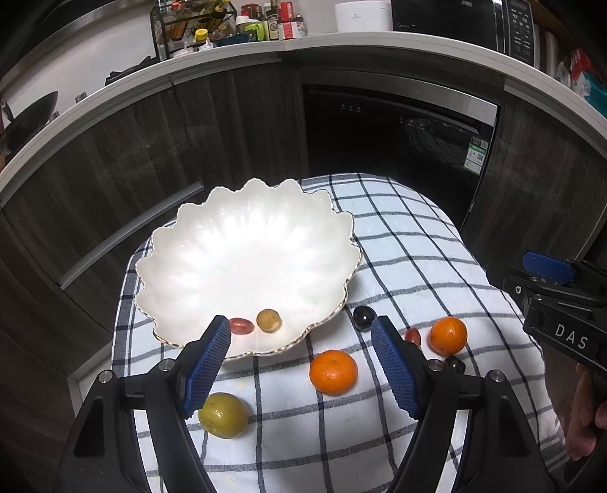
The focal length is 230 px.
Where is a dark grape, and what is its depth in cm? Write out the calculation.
Pixel: (364, 317)
Edge pixels: (356, 328), (369, 306)
Size in the image = √((369 - 356)² + (328 - 306)²) = 26 px
Real size ≈ 2.8 cm
Distance from the camera = focal length · real size / size in the image = 230 · 2.8 / 26 = 24.8 cm
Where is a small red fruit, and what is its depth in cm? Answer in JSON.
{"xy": [241, 325], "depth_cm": 24.5}
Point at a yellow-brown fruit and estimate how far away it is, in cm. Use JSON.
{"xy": [268, 321], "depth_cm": 23.8}
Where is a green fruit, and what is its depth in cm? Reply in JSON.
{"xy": [224, 415], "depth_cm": 16.1}
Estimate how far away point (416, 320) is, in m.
0.247
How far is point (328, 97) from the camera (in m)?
0.578
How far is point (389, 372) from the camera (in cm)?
8.7
